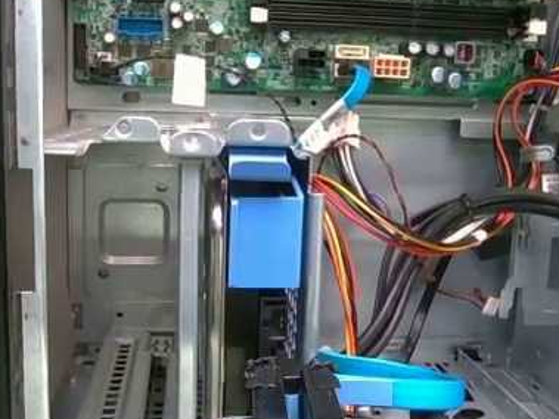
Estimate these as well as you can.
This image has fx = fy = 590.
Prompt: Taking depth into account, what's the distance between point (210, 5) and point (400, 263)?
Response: 158mm

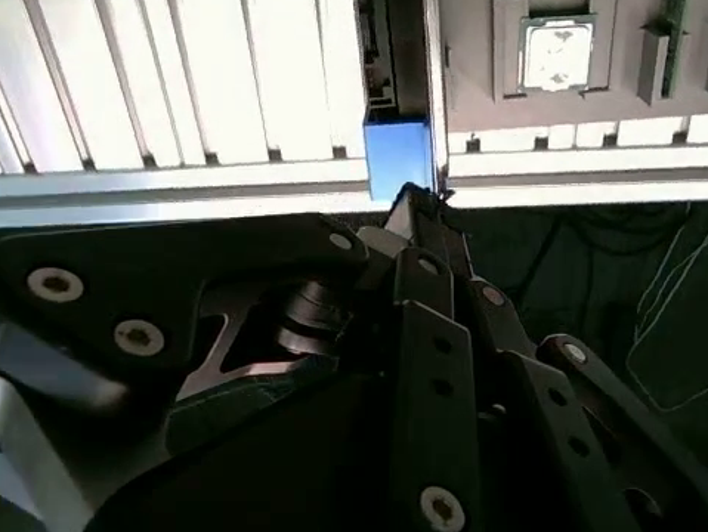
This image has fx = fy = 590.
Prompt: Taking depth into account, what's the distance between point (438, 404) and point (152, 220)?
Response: 345mm

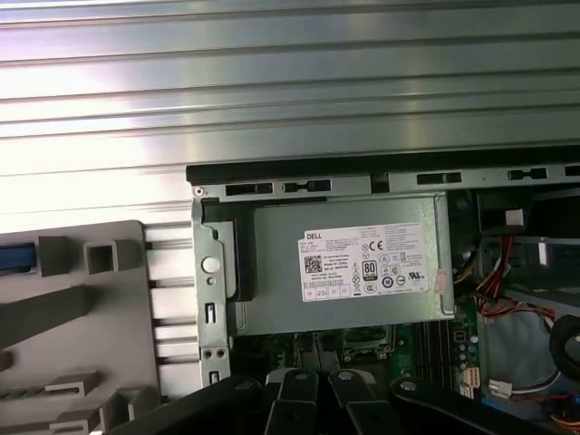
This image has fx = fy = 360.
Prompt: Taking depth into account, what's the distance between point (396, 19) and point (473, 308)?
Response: 315mm

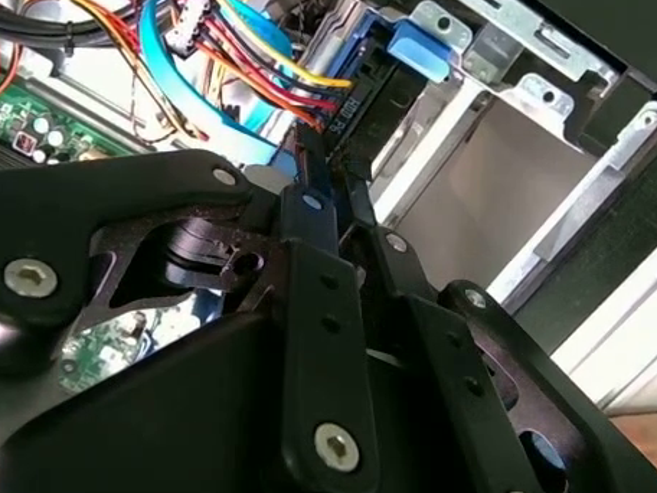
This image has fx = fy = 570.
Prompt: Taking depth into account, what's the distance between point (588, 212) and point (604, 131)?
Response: 23mm

